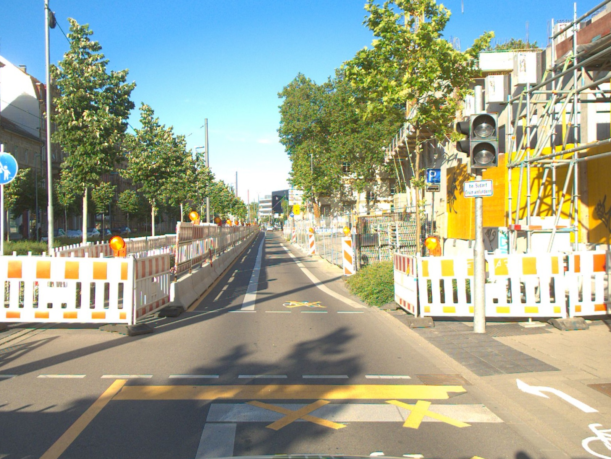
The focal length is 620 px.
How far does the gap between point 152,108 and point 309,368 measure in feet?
69.4

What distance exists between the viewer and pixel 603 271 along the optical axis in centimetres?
954

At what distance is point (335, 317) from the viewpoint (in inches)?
434

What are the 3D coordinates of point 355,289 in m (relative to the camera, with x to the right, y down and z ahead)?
(1.21, 1.39, 15.02)

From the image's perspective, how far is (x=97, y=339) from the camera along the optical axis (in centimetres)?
856

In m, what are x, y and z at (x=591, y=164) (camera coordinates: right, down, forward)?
(6.00, -1.29, 13.09)

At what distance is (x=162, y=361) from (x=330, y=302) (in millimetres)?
6449

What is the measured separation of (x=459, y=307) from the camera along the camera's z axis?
9.81m

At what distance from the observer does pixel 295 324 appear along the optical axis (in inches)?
397

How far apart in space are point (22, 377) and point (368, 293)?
8.14 metres

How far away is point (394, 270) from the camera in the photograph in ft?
46.1

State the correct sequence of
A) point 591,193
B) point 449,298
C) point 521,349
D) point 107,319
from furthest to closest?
point 591,193, point 449,298, point 107,319, point 521,349

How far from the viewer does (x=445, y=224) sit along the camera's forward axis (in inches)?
733

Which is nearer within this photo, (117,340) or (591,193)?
(117,340)

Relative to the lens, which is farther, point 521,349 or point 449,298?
point 449,298

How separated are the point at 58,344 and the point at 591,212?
1072cm

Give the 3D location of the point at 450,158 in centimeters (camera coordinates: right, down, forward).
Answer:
(887, -413, 3806)

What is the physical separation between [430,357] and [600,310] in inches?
132

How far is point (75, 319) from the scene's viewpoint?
29.5 ft

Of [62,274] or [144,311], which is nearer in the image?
[62,274]

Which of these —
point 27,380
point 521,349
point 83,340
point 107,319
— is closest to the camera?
point 27,380

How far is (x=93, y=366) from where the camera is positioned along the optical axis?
6857 millimetres

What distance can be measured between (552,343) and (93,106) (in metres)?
12.4
